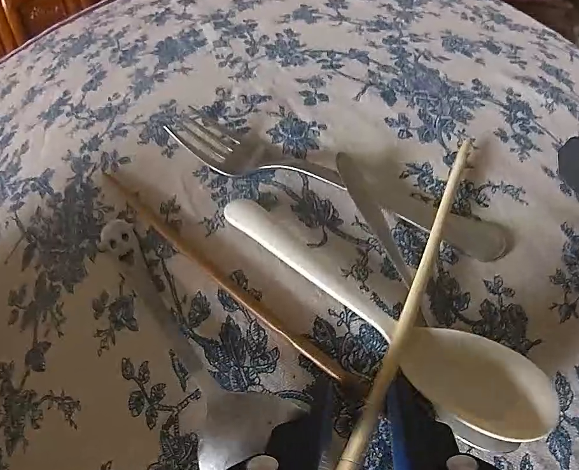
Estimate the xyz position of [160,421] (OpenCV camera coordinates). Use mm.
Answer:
(-51, 66, 128)

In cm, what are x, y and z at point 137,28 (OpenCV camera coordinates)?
(-17.1, -22.3, 35.7)

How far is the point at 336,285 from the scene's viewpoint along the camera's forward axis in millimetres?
147

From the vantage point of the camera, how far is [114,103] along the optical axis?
0.262 meters

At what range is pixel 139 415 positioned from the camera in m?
0.130

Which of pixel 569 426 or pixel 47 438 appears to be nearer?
pixel 569 426

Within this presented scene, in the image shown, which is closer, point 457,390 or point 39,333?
point 457,390

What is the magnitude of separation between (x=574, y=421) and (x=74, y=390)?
203mm

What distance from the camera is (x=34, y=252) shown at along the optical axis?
18.7 centimetres

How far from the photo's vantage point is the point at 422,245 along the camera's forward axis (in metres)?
0.160

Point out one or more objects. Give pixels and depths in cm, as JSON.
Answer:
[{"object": "white spoon", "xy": [465, 383], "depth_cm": 11.0}, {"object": "pale chopstick", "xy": [427, 255], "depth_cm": 14.6}, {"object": "dark chopstick", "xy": [209, 266], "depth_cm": 16.2}, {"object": "metal knife", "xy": [363, 186], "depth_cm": 18.3}, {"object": "steel fork", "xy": [210, 147], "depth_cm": 21.2}]

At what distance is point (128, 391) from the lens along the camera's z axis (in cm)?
13.6

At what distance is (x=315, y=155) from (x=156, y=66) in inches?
7.11

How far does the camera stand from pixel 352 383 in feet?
0.421

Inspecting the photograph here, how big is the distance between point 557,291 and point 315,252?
10.7cm

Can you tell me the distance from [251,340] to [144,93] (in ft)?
0.686

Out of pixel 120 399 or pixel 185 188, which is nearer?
pixel 120 399

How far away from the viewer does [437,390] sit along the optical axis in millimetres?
111
